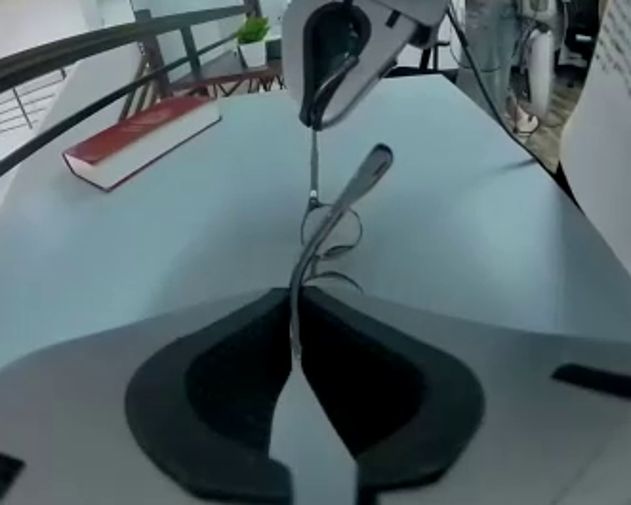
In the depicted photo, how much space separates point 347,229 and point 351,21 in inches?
7.38

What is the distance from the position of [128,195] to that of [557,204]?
21.20 inches

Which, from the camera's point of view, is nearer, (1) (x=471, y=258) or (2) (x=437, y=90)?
(1) (x=471, y=258)

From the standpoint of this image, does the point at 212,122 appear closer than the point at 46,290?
No

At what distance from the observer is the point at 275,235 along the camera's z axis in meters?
0.290

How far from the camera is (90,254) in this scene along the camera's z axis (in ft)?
0.950

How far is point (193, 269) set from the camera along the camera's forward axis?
269mm

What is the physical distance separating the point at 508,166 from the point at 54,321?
523mm

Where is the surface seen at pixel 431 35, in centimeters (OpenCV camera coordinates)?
(9.2, -15.4, 16.4)

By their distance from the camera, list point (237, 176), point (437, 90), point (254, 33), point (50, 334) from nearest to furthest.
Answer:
point (50, 334) < point (237, 176) < point (437, 90) < point (254, 33)

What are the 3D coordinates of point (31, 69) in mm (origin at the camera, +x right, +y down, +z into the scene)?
(-758, -411, 441)

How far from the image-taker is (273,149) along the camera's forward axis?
413 mm

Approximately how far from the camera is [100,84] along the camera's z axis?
2.089 m

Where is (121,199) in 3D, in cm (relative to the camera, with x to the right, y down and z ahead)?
(-28.0, -6.1, 36.2)

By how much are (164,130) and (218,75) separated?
2.513 ft

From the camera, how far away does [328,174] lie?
35.1cm

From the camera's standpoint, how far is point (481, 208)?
0.274m

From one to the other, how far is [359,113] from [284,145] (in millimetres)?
161

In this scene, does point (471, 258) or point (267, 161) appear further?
point (267, 161)

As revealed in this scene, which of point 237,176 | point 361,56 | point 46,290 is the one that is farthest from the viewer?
point 237,176

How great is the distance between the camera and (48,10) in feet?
6.617

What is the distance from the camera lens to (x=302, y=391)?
0.625 ft

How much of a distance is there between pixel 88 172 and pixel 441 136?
21.51 inches
